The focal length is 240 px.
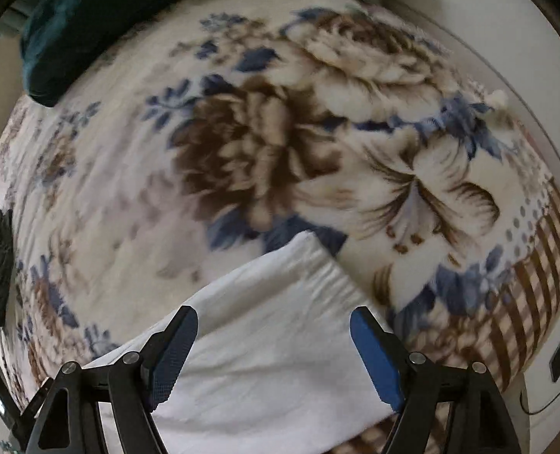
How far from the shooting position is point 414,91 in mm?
177

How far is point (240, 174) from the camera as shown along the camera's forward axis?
20.4 cm

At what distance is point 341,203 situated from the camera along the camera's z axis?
0.185m

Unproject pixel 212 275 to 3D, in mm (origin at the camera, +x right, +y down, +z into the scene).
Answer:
(-58, 41, 195)

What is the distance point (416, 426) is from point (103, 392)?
0.104 metres

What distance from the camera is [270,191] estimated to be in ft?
0.645

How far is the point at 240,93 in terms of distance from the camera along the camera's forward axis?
219mm

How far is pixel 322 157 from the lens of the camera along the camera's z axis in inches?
7.53

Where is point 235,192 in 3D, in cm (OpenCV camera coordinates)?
(-3.9, -3.0, 20.3)

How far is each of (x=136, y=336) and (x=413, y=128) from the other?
1.130ft

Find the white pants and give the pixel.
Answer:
[259, 354]

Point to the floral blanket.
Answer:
[259, 150]

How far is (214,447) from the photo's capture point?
0.153 metres

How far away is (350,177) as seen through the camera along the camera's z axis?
7.29 inches
